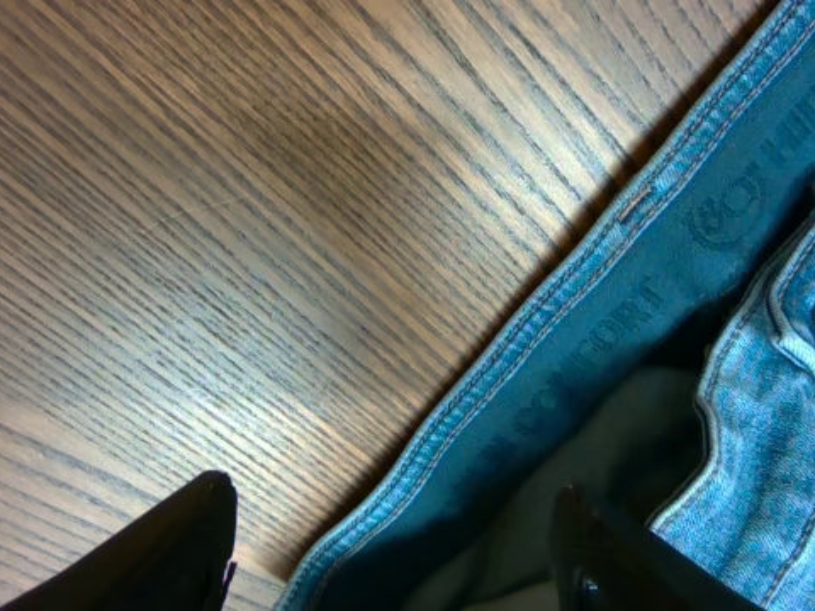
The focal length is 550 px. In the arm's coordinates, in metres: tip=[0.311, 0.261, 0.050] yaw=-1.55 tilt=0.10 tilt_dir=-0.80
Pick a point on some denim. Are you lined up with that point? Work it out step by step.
Denim: pixel (800, 515)
Going straight down, the gripper lands at: (378, 348)
Error right in the picture ≈ 0.097 m
Error up in the picture ≈ -0.024 m
Picture right, in the arm's axes = (cos(yaw), sin(yaw)) = (cos(-1.55), sin(-1.55)) = (0.021, -1.000)
Picture up, in the arm's axes = (-sin(yaw), cos(yaw)) = (1.000, 0.021)
Move = error right × picture right + error up × picture up = 0.097 × (0.021, -1.000) + (-0.024) × (1.000, 0.021) = (-0.022, -0.098) m
Target = tip + move = (0.311, 0.261) + (-0.022, -0.098) = (0.289, 0.163) m
Distance to move = √((-0.022)² + (-0.098)²) = 0.100 m
Lined up (within 0.02 m)? 0.100 ≥ 0.02, so no
